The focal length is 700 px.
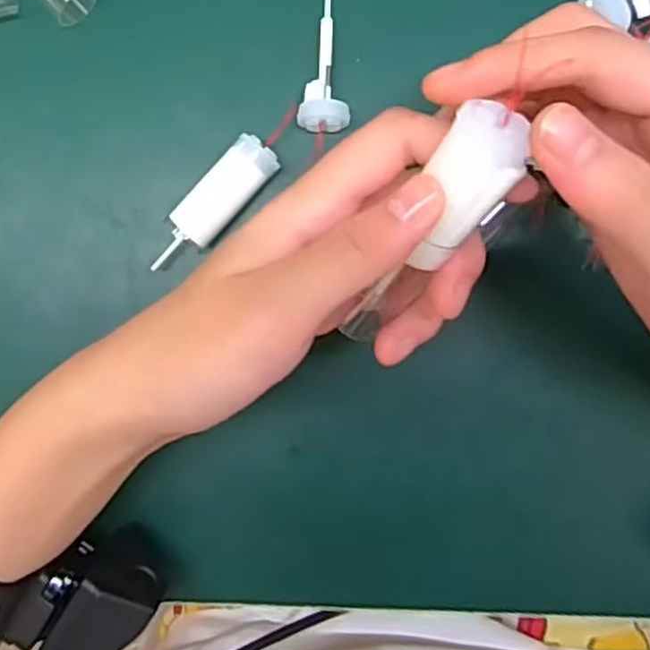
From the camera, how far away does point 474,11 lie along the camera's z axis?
0.947 feet

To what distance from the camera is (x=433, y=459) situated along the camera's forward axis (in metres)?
0.30

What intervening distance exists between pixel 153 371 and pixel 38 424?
50mm

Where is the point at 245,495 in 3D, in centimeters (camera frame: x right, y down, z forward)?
(-3.6, 6.8, 30.6)

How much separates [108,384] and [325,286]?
0.239 feet

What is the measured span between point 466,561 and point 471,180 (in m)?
0.18

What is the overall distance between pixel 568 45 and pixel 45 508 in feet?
0.69

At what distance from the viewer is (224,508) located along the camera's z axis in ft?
1.00

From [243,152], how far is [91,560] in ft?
0.55

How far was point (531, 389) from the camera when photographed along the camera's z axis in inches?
11.86

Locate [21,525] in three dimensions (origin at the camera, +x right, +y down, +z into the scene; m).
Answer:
(-0.102, 0.065, 0.234)

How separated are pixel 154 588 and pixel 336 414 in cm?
9.6

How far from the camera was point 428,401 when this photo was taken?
30.0 centimetres

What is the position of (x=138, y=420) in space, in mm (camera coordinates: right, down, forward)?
(-56, 27, 206)

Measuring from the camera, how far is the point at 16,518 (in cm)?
23.2

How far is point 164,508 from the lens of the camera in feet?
0.99

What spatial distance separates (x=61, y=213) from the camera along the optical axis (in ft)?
0.97

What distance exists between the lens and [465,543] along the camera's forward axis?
1.025 ft
